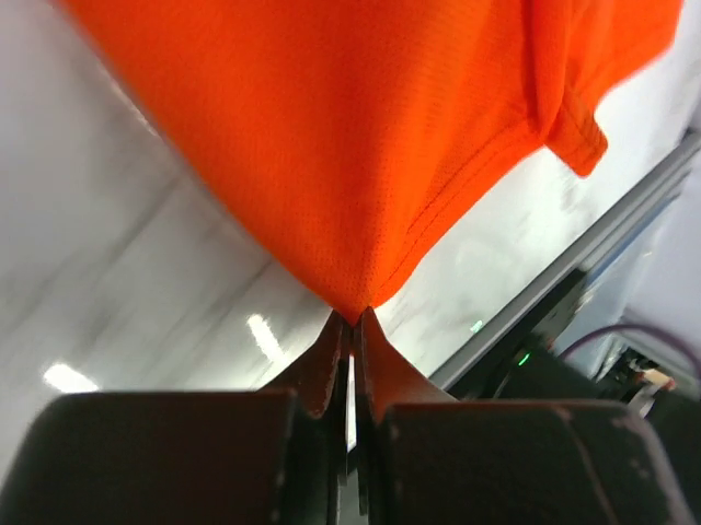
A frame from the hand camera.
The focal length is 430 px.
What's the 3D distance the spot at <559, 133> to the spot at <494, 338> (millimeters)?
Around 145 millimeters.
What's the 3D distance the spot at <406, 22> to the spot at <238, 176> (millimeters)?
Around 55 millimeters.
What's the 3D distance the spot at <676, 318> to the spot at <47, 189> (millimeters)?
Around 659 millimeters.
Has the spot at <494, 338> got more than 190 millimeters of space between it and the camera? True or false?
true
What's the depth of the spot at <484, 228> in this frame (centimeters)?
It's 20.1 centimeters away.
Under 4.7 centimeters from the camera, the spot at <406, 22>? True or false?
false
